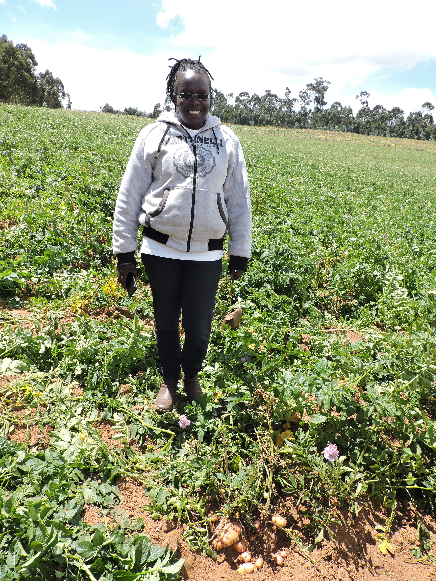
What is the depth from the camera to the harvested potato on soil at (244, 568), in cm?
170.9
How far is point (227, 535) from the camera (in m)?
1.781
